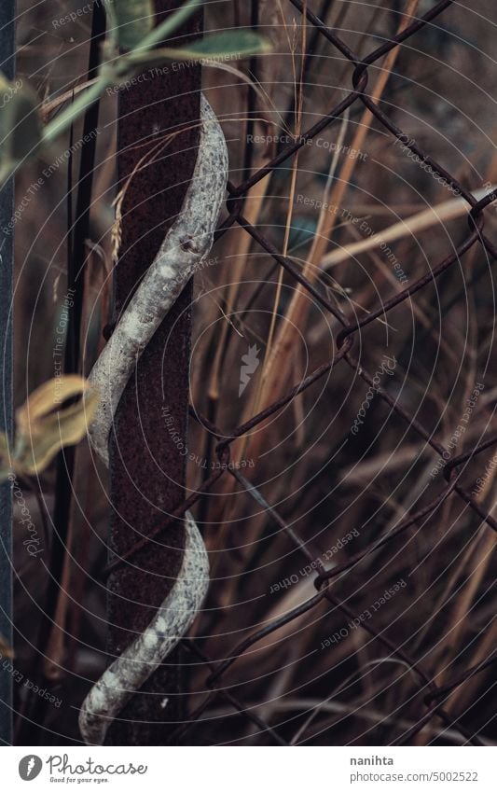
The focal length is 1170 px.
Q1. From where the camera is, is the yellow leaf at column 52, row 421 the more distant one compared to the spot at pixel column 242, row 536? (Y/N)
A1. N

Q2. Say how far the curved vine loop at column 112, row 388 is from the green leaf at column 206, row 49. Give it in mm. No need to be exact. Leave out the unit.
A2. 96

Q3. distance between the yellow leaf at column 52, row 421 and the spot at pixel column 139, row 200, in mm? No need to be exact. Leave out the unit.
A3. 69

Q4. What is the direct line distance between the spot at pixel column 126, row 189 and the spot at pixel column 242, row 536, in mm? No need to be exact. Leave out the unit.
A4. 173

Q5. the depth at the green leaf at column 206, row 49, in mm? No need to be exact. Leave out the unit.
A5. 317

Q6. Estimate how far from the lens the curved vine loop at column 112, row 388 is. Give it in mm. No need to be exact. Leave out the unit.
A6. 324

